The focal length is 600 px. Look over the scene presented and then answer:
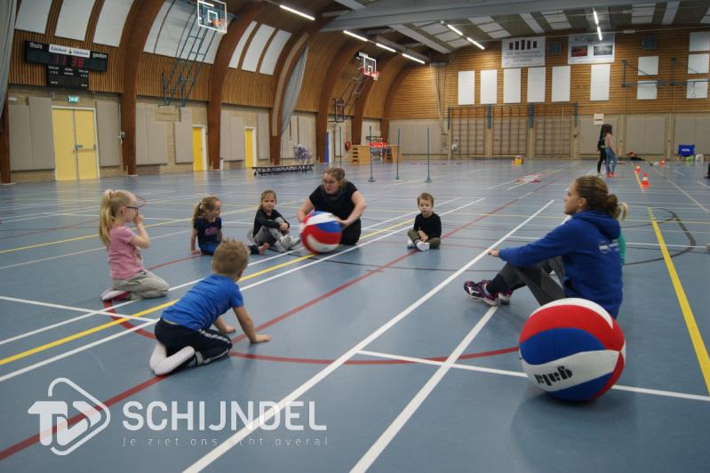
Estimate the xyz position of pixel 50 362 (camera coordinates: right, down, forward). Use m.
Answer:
(-2.14, 0.88, 4.20)

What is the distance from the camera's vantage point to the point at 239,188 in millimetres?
20362

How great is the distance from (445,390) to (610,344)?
0.99m

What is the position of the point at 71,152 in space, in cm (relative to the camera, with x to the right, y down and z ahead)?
(-1293, -383, 2728)

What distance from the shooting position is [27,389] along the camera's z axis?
3736mm

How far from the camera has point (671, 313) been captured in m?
5.24

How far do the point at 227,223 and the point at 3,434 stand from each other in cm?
835

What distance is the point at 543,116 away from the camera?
48.2 m

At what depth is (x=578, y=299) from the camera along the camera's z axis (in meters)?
3.69

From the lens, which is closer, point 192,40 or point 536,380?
point 536,380

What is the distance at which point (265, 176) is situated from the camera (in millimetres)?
28347

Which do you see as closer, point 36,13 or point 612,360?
point 612,360

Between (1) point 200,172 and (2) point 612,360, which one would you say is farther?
(1) point 200,172

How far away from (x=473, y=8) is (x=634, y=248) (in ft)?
91.9

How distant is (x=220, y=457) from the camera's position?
292 centimetres

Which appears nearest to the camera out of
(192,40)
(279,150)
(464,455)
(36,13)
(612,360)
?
(464,455)

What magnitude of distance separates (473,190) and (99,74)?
18525 millimetres

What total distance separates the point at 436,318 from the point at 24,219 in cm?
1069

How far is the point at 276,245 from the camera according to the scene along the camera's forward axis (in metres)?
8.62

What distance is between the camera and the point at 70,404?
3.53 m

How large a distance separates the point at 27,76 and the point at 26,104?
1142mm

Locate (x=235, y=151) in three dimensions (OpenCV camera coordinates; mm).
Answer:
(-7326, -5182, 36505)

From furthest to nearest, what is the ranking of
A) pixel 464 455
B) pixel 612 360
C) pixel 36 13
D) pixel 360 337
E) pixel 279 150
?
1. pixel 279 150
2. pixel 36 13
3. pixel 360 337
4. pixel 612 360
5. pixel 464 455
